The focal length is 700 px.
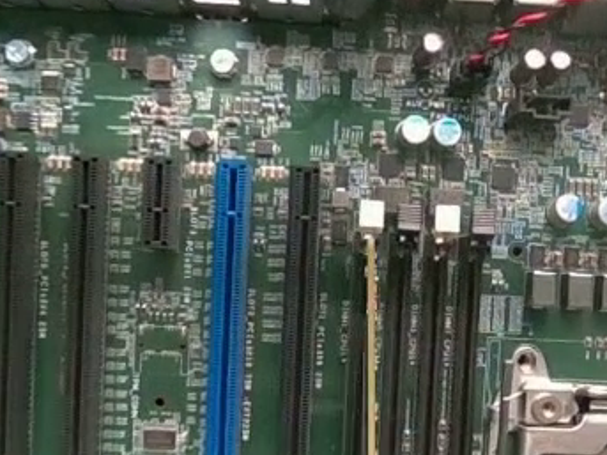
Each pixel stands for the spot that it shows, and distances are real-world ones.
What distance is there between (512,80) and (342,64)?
0.050 metres

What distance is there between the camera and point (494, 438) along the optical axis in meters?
0.197

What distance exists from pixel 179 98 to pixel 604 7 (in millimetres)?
120

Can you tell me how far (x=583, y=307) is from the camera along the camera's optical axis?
19.7 cm

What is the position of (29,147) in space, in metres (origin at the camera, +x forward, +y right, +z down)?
(0.208, -0.079, -0.023)

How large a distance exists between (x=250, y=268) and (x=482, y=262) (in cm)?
6.7

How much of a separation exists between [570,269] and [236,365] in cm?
10.1

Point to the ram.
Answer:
(370, 390)

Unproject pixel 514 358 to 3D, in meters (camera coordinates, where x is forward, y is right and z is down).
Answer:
(0.198, 0.061, 0.038)

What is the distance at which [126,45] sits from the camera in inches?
8.23

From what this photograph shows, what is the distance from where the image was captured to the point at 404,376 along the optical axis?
0.199m

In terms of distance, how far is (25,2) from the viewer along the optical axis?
0.677ft

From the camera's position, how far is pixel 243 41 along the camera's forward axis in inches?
8.20

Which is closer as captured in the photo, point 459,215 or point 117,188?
point 459,215

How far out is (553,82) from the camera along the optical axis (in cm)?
20.3

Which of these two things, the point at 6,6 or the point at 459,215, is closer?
the point at 459,215

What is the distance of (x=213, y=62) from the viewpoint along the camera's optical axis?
0.676 ft
